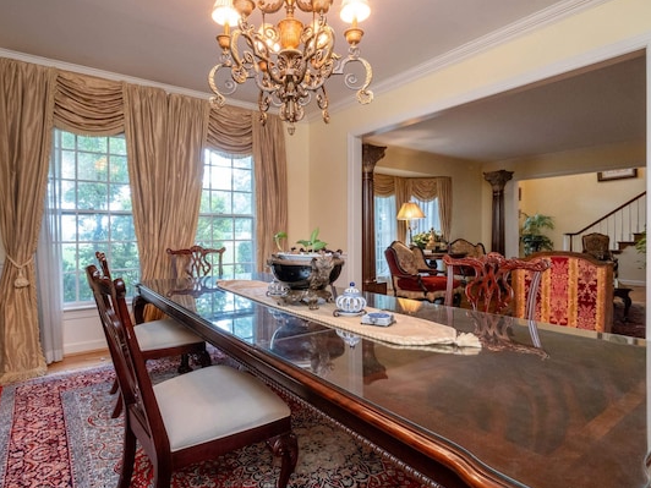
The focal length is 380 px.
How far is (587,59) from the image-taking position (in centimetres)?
241

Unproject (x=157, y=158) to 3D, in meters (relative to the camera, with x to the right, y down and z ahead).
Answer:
(-1.59, -0.81, 3.51)

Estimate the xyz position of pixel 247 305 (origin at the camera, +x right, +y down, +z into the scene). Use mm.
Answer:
(-385, 302, 1843)

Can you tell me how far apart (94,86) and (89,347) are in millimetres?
2339

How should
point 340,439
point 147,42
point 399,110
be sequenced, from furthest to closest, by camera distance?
point 399,110 → point 147,42 → point 340,439

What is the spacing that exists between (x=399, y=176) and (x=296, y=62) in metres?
5.28

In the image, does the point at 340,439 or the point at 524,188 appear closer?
the point at 340,439

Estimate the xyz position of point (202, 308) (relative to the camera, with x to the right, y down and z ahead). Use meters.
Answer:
(-0.58, 0.30, 1.74)

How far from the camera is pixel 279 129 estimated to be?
173 inches

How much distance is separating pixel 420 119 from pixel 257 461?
9.84 ft

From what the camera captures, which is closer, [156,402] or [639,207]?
[156,402]

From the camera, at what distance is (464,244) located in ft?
21.0

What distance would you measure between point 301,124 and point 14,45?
9.18 feet

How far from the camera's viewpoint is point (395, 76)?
3.51 meters

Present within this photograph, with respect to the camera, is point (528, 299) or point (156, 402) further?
point (528, 299)

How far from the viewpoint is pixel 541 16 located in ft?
8.36

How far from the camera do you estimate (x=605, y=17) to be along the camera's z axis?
7.72ft

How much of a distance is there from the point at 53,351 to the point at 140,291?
134cm

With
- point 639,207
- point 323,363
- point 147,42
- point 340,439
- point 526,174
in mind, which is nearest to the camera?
point 323,363

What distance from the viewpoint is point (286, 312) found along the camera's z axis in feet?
5.43

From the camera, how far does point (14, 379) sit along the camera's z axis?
267 cm

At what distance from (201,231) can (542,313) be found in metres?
3.16

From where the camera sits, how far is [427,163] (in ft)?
22.2
